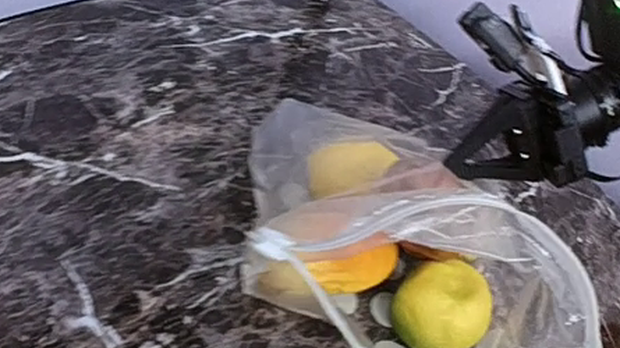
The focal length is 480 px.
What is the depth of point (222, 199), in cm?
37.2
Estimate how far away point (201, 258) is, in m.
0.332
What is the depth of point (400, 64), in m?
0.598
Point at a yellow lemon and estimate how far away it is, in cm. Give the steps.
Position in the image: (343, 166)
Endpoints: (307, 176), (394, 154)
Apparent size = sqrt((394 - 307)^2 + (176 - 154)^2) = 90 px
Physical size: about 7.4 cm
Depth = focal length * physical size / apparent size = 480 * 7.4 / 90 = 39.5 cm
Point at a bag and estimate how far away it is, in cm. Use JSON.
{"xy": [404, 176], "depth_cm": 35.8}
